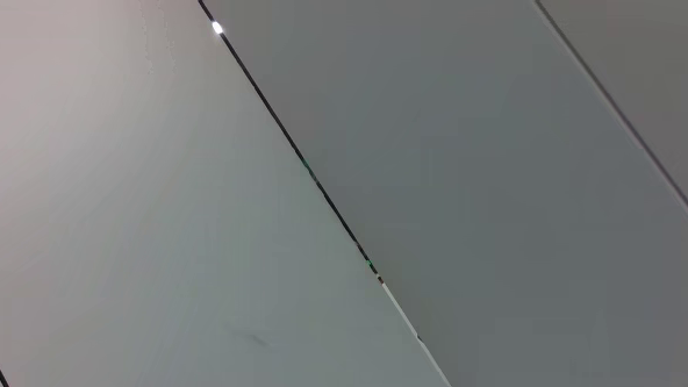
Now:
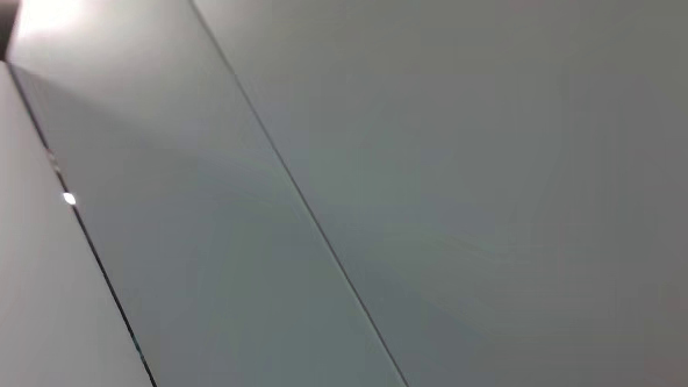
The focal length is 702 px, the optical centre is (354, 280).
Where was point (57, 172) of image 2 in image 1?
out of view
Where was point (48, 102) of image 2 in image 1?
out of view
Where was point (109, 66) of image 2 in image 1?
out of view
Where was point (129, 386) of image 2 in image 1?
[307, 210]
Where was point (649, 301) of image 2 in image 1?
out of view
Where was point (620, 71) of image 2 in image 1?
out of view
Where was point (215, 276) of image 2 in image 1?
[379, 65]
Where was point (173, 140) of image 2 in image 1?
out of view
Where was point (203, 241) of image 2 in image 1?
[358, 24]
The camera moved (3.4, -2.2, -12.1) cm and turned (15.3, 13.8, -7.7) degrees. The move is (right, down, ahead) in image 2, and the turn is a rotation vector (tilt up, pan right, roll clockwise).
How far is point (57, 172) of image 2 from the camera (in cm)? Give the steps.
Same point in image 1: out of view, so can't triangulate
Depth ≈ 101.8 cm
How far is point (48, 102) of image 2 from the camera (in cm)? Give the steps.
Same point in image 1: out of view, so can't triangulate
Depth ≈ 99.4 cm
